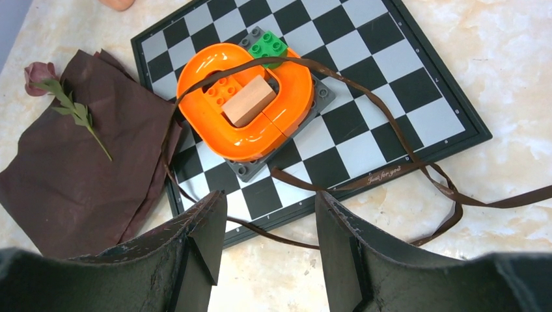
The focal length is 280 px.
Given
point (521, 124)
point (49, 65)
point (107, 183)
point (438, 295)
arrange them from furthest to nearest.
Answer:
point (49, 65), point (107, 183), point (521, 124), point (438, 295)

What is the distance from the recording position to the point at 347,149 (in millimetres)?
271

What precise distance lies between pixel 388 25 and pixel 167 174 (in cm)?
28.8

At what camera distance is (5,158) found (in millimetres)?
456

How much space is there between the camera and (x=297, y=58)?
27.0cm

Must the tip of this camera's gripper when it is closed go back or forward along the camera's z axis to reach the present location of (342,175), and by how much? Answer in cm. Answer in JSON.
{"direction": "forward", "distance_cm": 11.9}

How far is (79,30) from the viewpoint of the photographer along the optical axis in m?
0.466

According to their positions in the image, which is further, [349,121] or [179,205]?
[179,205]

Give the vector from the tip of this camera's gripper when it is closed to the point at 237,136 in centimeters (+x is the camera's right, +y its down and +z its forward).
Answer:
(-3.4, -4.2, 13.1)

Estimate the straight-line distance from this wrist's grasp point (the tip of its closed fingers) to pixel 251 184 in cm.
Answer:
14.7

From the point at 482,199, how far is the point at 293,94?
195 millimetres

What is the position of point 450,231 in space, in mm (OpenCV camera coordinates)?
(155, 65, 249)

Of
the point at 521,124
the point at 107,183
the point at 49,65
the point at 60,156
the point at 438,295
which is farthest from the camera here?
the point at 49,65

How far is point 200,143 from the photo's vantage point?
0.323 metres

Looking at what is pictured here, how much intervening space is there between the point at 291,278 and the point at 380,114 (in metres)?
0.184

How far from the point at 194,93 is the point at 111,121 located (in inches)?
6.67

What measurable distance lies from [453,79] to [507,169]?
9.3 centimetres

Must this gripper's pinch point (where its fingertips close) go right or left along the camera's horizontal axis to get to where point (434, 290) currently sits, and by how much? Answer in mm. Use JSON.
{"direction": "right", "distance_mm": 29}

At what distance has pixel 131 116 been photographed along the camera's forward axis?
36.9cm

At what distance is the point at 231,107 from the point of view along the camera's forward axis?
274 millimetres

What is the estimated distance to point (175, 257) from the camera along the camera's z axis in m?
0.074

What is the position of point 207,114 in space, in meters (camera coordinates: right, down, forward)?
(-0.072, -0.046, 0.295)

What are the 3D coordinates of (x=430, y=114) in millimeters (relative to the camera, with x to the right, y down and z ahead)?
(141, -40, 255)

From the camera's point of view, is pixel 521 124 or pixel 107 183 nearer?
pixel 521 124

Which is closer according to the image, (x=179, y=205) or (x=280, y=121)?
(x=280, y=121)

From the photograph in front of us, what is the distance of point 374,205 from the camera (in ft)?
0.896

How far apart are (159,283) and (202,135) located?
23.6 cm
